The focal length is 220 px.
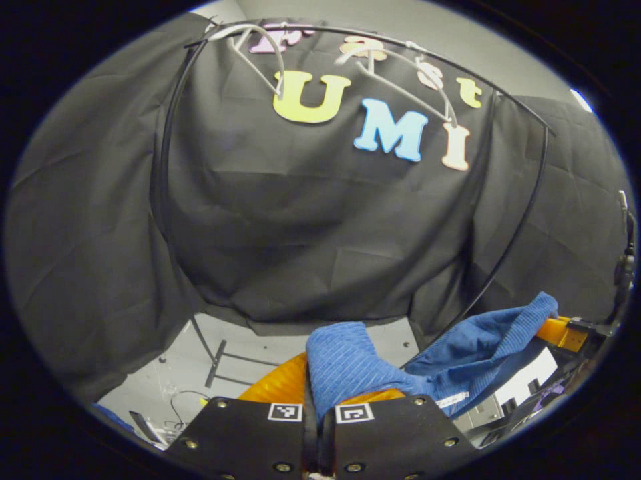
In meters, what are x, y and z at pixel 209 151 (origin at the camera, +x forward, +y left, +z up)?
(0.688, 0.436, 0.400)

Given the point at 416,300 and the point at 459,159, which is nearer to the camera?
the point at 459,159

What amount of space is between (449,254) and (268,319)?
43.56 inches

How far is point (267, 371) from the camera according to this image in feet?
2.585

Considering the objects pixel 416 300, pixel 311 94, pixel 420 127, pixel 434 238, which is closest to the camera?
pixel 311 94

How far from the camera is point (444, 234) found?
1074mm

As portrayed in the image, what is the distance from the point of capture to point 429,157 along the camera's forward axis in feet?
2.958

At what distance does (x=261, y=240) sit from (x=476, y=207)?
1.178 m

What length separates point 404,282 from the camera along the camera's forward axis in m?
1.157

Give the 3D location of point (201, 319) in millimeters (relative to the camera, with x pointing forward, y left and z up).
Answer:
(941, 641, -479)

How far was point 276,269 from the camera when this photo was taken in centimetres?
98.1

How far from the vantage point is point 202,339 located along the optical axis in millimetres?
593

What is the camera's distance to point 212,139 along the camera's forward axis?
670mm

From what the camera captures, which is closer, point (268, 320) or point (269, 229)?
point (269, 229)

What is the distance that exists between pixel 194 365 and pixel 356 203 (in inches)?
45.79

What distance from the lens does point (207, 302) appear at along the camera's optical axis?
1020 millimetres

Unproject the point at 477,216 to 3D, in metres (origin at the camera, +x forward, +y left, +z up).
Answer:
(0.974, -0.895, 0.159)

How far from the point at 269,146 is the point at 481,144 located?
1137 millimetres

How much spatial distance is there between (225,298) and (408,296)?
3.634 feet

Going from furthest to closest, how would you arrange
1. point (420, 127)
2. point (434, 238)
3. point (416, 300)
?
point (416, 300) > point (434, 238) > point (420, 127)

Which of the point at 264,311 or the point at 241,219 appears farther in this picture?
the point at 264,311

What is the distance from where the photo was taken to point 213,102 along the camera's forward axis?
0.599 metres

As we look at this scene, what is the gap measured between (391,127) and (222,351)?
1.443m
